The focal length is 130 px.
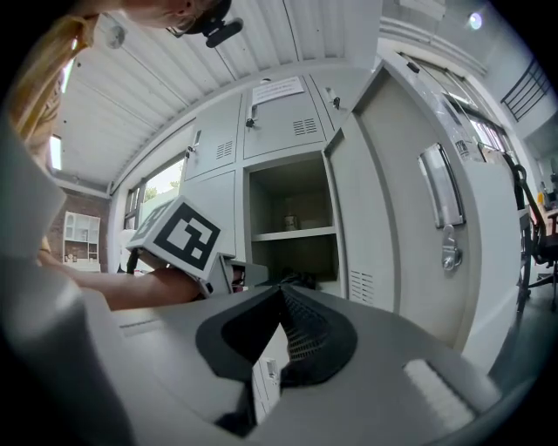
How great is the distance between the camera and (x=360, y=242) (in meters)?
0.228

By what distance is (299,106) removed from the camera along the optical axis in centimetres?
35.7

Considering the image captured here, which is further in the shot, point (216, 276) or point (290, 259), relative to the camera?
point (290, 259)

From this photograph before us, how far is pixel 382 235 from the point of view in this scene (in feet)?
0.547

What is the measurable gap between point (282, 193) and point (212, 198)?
36.9 centimetres

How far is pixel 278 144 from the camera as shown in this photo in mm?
357

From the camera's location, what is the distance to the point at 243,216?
0.358 meters

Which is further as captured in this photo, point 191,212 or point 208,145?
point 208,145

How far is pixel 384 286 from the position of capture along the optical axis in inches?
6.17

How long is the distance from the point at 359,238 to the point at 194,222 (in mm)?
266

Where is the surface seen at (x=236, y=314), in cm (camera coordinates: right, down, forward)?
(-2.3, 4.9, 5.9)

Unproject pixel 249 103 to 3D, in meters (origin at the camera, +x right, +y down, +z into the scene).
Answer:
(-0.125, -0.481, 0.420)

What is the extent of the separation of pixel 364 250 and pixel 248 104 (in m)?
0.633

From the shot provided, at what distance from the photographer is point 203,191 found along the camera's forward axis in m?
0.412

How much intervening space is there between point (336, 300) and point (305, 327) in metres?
0.026

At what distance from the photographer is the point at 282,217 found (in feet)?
2.342

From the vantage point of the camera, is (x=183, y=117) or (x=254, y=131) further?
(x=183, y=117)
